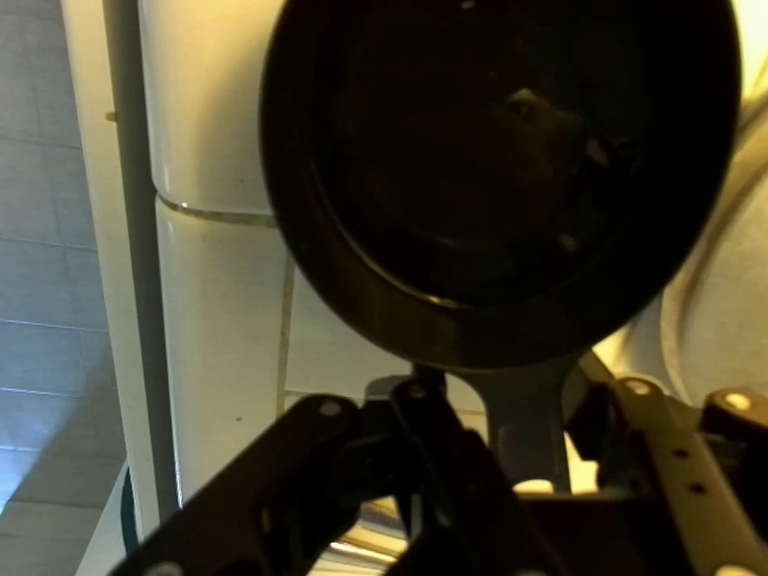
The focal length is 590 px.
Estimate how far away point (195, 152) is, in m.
0.152
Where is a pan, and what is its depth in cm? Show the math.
Position in the image: (495, 133)
Opposite edges: (286, 244), (692, 244)
Size in the image = 692 - 286 = 406 px
True size ≈ 8.8 cm
Depth = focal length * true size / size in the image = 590 * 8.8 / 406 = 12.8 cm
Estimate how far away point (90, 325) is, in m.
1.350
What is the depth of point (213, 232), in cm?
16.6
